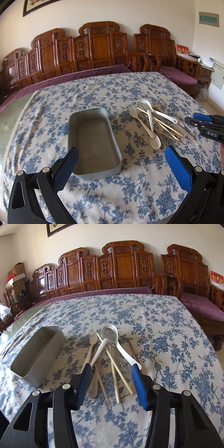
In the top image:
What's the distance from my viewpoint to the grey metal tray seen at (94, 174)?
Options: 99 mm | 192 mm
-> 192 mm
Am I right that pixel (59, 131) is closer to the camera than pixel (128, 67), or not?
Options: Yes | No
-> Yes
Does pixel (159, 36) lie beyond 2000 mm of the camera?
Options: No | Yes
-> No
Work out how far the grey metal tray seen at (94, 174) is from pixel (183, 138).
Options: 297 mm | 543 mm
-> 297 mm
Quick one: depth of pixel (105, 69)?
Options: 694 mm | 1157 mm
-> 1157 mm
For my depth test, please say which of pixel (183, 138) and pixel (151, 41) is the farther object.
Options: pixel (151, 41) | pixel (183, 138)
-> pixel (151, 41)
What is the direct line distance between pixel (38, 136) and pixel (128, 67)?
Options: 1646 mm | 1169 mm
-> 1169 mm
